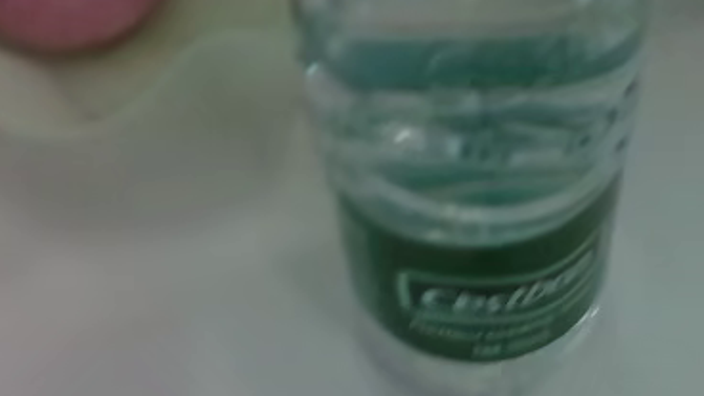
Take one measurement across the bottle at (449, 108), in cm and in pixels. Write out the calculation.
Physical span: about 5.5 cm
Opposite edges: (312, 108), (634, 108)
Span in pixels = 634 - 312 = 322 px
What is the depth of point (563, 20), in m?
0.18
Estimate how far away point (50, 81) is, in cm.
31.1
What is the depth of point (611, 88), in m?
0.19
